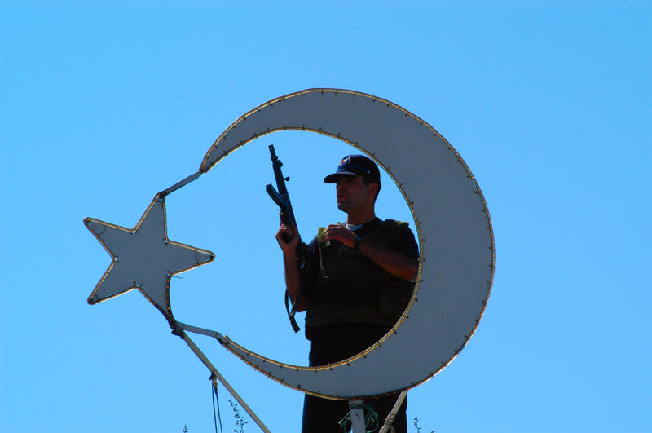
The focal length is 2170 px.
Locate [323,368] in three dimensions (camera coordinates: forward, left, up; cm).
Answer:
(1493, 1, -104)

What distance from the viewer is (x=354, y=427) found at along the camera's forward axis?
1503 cm

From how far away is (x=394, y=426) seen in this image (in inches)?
603

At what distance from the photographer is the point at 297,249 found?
609 inches

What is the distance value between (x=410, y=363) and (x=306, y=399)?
106cm

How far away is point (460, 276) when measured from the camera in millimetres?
14969

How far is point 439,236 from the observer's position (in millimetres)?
15016

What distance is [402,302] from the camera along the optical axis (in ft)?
50.4

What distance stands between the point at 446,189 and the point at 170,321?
6.97 ft

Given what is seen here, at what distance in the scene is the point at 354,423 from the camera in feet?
49.3

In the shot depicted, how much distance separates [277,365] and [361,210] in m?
1.54

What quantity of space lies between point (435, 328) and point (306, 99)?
188 centimetres

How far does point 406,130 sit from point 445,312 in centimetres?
134

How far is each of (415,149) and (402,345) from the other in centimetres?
140

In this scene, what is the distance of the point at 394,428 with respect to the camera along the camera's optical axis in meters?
15.2

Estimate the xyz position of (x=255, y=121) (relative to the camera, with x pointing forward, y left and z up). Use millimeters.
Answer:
(15336, 498, 668)

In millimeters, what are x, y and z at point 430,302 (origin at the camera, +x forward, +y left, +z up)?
(14898, -719, -593)

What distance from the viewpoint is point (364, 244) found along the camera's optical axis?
592 inches
